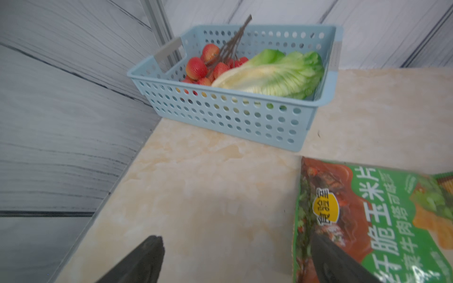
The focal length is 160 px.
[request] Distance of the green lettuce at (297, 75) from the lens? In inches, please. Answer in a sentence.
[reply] I'd say 8.3 in.
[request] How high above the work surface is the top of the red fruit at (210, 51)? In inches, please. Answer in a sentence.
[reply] It reaches 3.1 in.
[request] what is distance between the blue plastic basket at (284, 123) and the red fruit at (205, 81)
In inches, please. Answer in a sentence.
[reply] They're about 6.2 in apart.
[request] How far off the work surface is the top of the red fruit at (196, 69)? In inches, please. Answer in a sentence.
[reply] It reaches 2.8 in.
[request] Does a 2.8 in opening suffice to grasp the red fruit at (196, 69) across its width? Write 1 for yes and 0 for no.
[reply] 1
